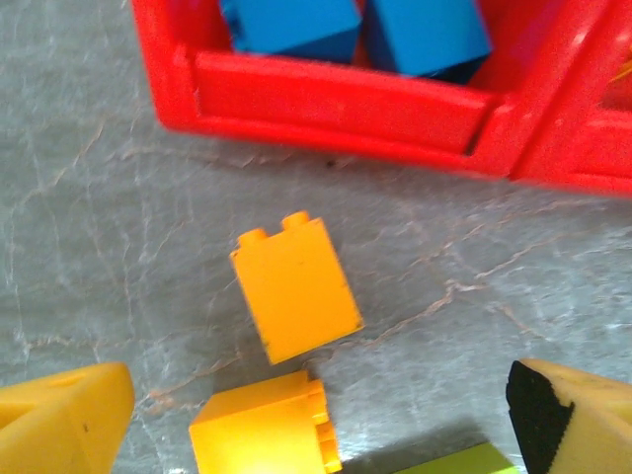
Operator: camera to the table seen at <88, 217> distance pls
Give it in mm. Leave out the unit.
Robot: 157
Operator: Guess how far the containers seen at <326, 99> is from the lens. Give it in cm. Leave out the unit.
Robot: 12
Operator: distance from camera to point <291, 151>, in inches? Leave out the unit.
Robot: 6
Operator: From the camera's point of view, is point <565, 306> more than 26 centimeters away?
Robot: no
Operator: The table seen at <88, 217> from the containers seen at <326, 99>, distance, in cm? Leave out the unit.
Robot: 11
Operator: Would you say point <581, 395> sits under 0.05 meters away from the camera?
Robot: no
